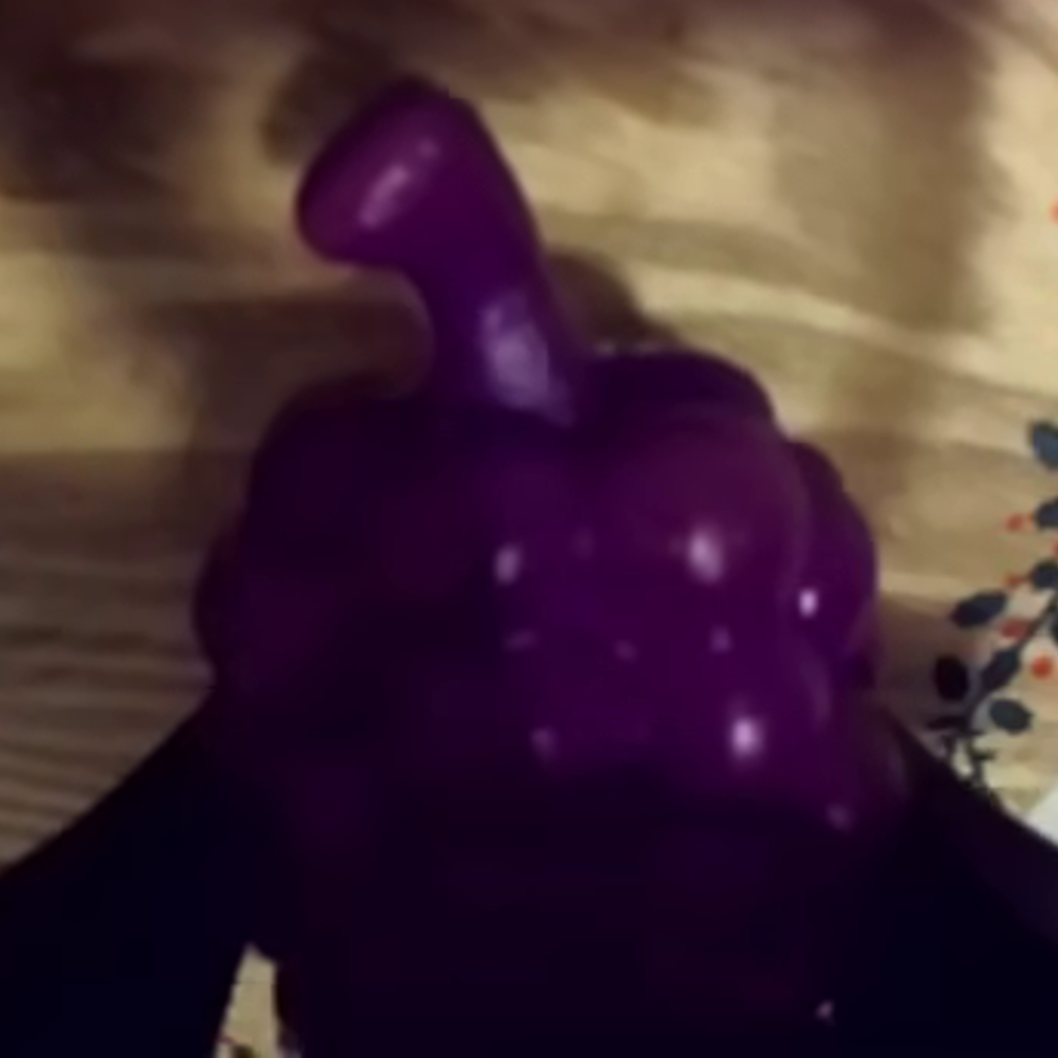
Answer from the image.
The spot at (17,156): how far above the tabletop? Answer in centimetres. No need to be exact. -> 0 cm
